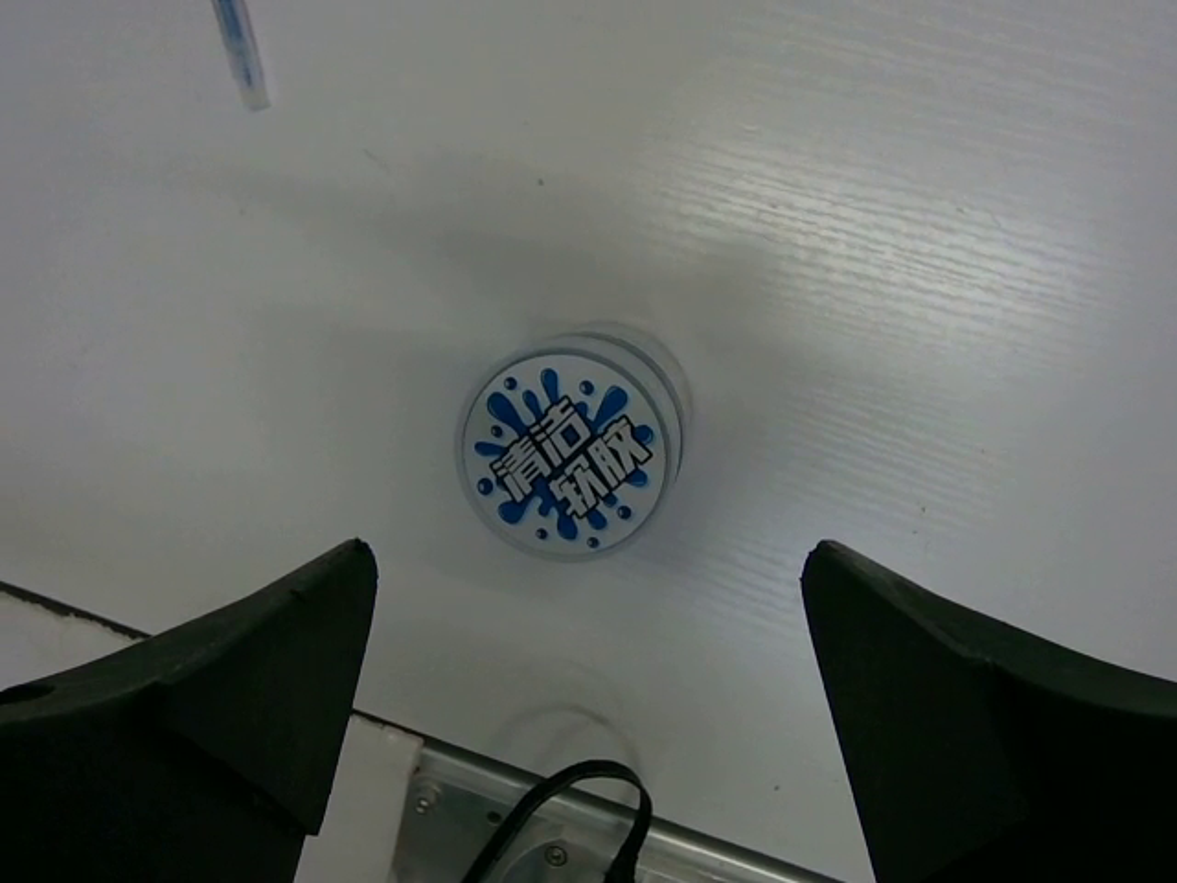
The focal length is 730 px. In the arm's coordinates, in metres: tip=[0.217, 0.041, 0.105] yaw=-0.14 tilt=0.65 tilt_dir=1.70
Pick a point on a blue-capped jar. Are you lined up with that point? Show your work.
Blue-capped jar: pixel (574, 427)
Where the gripper would land if lowered straight down: (628, 485)
Gap right in the image: about -0.015 m
Gap up in the image: about 0.015 m
Image right, in the arm's axes = (cos(yaw), sin(yaw)) = (cos(-0.14), sin(-0.14)) = (0.990, -0.140)
Image up, in the arm's axes = (-sin(yaw), cos(yaw)) = (0.140, 0.990)
Move = gap right * image right + gap up * image up = -0.015 * (0.990, -0.140) + 0.015 * (0.140, 0.990) = (-0.013, 0.017) m
New position = tip + move = (0.217, 0.041) + (-0.013, 0.017) = (0.204, 0.058) m
Distance to move = sqrt((-0.013)^2 + 0.017^2) = 0.021 m
Lined up (within 0.02 m)? 0.021 >= 0.02, so no
